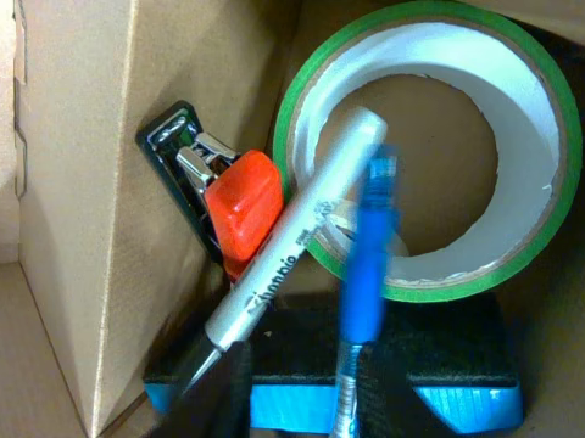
- Toward the pale tape roll at <445, 41>, does the green tape roll at <461, 285> need to move up or down in the image?
- Up
- What horizontal direction, left or right, takes the marker at <239, 312> to the pale tape roll at <445, 41> in this picture?
- Right
- moving the gripper right: does that increase its distance from the green tape roll at <461, 285>?
- No
